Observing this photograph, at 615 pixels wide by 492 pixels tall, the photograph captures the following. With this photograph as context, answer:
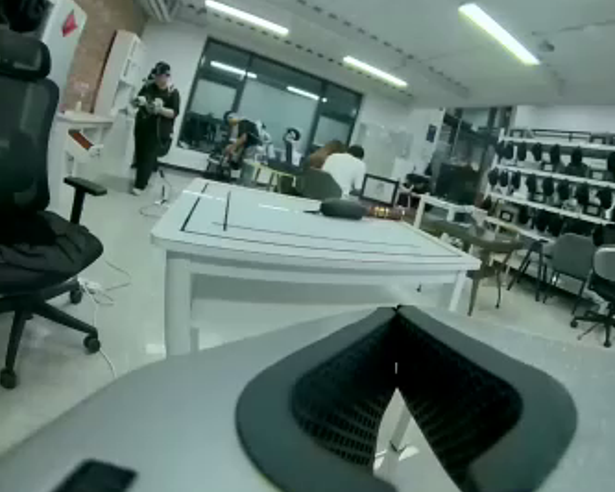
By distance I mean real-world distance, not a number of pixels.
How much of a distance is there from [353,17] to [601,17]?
10.038 feet

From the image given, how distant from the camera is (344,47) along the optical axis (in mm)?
3888

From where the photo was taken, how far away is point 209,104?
15.290 feet

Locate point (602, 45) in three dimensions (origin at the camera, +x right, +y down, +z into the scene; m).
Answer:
(2.898, -1.888, 1.253)

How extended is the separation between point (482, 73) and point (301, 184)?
335.6 centimetres

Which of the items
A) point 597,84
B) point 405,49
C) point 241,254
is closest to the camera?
point 241,254

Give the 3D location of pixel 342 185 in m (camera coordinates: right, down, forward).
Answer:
(0.350, -0.617, 2.874)

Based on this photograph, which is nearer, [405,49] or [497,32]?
[497,32]

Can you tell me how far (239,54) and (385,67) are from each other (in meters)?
2.656

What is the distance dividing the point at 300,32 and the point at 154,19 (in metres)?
2.641

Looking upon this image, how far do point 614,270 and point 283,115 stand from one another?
5.118 meters

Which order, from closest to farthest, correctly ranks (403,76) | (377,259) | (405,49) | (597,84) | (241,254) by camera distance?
(241,254) < (377,259) < (597,84) < (405,49) < (403,76)

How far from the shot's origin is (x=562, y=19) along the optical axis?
1.280 metres

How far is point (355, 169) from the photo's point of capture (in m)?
2.881

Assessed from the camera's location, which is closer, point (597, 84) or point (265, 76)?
point (597, 84)

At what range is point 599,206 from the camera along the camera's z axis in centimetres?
195.4

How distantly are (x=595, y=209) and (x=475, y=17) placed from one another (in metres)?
2.513

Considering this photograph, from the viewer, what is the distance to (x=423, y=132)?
14.657 feet

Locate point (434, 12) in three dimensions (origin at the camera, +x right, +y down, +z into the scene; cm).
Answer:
(128.4, -258.3, 214.9)

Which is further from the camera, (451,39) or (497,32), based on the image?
(451,39)

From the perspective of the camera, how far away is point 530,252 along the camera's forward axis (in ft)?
8.107

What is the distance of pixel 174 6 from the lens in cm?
377.9

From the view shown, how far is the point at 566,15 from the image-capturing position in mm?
1209
